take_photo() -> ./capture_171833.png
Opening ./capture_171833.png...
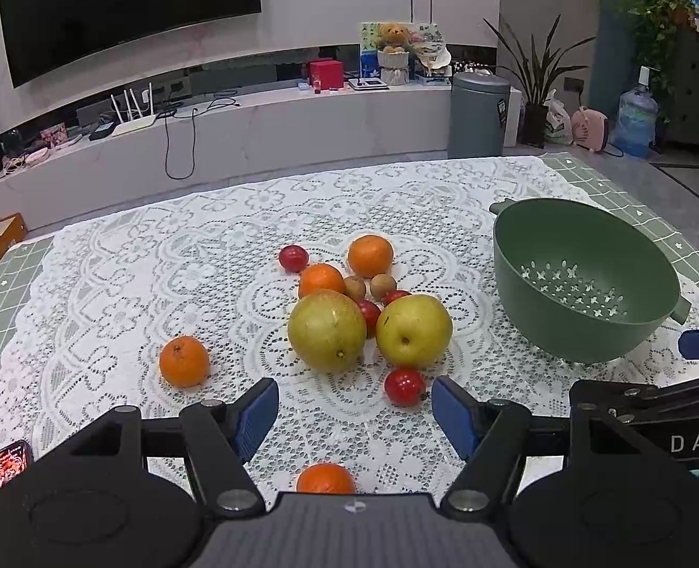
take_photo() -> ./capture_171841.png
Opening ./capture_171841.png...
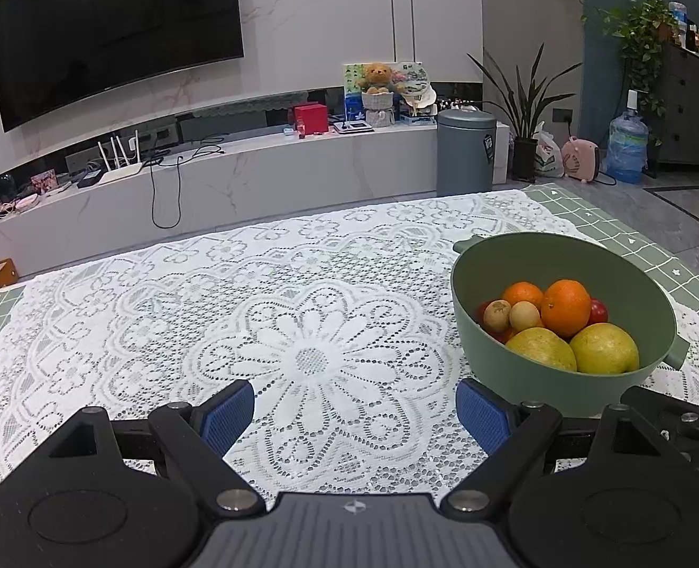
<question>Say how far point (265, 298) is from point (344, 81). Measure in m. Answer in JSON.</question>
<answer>{"estimate_m": 1.564}</answer>
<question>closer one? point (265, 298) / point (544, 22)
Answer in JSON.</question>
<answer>{"estimate": "point (265, 298)"}</answer>
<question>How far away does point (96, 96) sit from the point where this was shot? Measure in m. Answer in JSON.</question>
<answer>{"estimate_m": 1.368}</answer>
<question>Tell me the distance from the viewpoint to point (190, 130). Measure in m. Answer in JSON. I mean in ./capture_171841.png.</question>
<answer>{"estimate_m": 1.643}</answer>
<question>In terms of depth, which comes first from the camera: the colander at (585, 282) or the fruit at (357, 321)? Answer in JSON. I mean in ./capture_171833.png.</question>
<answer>{"estimate": "fruit"}</answer>
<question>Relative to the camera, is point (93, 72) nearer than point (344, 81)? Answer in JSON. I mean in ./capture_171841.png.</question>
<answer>{"estimate": true}</answer>
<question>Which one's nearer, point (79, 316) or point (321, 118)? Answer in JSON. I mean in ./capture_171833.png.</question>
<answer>{"estimate": "point (79, 316)"}</answer>
